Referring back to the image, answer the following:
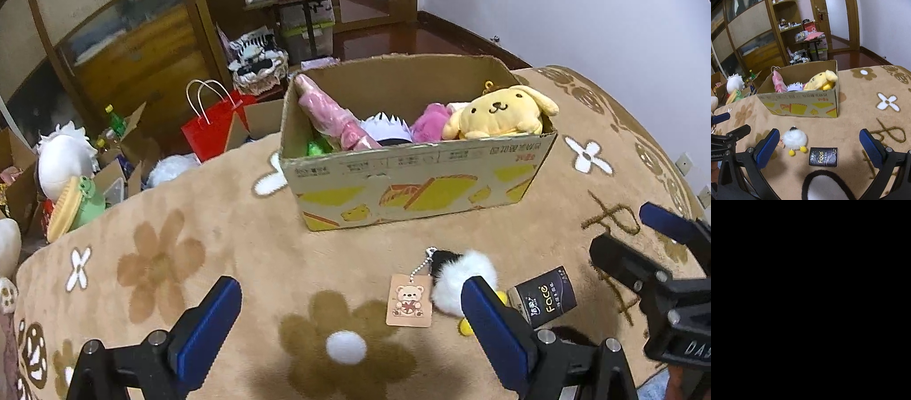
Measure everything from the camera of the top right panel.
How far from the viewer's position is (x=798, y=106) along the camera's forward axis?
0.257 meters

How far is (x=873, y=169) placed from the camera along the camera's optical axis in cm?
13.5

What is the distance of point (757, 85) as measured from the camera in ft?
3.397

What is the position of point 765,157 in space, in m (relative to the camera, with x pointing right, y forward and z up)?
(-0.043, 0.068, -0.052)

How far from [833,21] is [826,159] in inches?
81.14

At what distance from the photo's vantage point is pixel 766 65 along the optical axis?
1297 mm

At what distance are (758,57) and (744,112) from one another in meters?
1.161

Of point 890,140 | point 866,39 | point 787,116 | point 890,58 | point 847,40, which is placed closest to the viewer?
point 890,140

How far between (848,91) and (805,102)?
16.9cm

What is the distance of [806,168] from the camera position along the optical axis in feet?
0.612

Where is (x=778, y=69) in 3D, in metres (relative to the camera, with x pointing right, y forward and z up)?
(-0.129, 0.349, 0.120)

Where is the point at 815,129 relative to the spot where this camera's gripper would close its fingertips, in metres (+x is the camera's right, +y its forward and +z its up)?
(-0.002, 0.131, -0.043)

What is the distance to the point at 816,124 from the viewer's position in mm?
268

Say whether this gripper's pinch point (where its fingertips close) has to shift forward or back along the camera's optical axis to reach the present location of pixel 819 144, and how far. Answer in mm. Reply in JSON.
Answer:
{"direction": "forward", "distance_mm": 96}

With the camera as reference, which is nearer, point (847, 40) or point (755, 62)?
point (755, 62)

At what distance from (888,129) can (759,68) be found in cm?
163.4

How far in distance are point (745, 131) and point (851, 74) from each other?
41.5 centimetres

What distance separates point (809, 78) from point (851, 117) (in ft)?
0.675

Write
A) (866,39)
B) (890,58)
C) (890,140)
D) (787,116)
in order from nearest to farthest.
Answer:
(890,140), (787,116), (890,58), (866,39)

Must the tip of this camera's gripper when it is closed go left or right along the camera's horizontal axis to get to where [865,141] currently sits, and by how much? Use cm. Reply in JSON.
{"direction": "right", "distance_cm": 4.4}

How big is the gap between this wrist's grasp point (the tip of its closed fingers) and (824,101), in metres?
0.100

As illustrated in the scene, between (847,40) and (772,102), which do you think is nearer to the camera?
(772,102)

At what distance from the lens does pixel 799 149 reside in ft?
0.746

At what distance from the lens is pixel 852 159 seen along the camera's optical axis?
17.3cm

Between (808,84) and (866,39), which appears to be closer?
(808,84)

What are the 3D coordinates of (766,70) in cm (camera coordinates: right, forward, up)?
(-71.4, 135.4, 46.6)

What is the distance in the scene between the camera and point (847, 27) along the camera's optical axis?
4.686 feet
